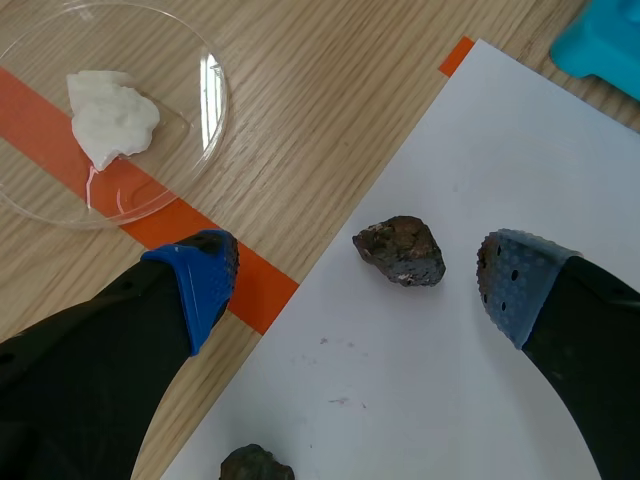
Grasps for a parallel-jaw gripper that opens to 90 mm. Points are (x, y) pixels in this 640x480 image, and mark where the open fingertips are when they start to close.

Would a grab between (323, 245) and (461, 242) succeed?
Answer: Yes

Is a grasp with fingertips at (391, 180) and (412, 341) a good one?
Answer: Yes

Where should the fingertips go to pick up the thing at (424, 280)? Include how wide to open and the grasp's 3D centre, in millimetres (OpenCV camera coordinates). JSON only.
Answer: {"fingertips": [[390, 196], [397, 321]], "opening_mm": 41, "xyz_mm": [22, 3, 126]}

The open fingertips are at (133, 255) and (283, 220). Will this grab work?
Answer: No

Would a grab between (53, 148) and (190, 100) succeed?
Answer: Yes

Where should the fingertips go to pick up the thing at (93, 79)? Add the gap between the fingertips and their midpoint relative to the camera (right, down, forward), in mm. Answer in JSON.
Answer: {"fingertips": [[57, 171], [176, 82]], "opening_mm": 51, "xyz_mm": [-72, -43, 137]}

